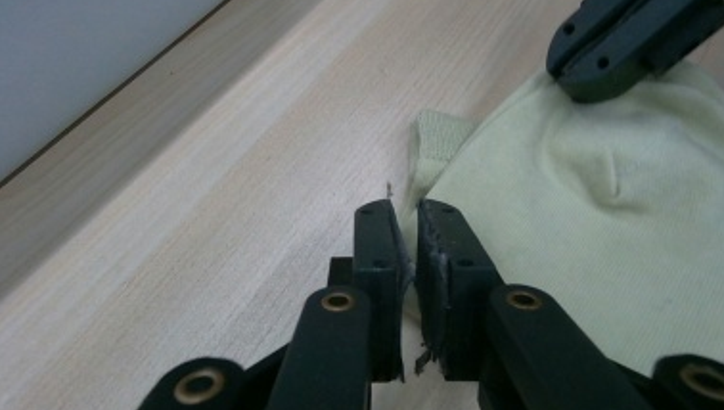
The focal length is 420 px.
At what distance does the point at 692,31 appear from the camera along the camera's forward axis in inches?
3.89

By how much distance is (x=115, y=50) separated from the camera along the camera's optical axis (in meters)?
0.135

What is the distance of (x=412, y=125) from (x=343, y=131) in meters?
0.024

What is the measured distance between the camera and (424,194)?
11.2 centimetres

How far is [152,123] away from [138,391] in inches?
3.39

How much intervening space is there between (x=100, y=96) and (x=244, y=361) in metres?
0.102

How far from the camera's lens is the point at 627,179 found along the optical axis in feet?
0.309

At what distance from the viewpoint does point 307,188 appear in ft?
0.439

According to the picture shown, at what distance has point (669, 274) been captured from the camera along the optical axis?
0.094 m

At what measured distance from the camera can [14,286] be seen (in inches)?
4.71

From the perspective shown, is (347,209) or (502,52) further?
(502,52)

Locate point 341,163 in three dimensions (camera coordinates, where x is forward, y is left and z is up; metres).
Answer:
(0.138, 0.007, 0.014)

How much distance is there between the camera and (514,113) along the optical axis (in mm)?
114

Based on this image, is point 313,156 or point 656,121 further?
point 313,156

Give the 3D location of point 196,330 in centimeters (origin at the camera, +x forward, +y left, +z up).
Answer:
(11.4, 4.5, -3.4)

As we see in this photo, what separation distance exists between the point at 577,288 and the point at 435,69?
96mm

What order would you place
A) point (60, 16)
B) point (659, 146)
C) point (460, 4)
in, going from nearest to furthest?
point (659, 146) < point (60, 16) < point (460, 4)

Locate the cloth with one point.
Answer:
[615, 196]
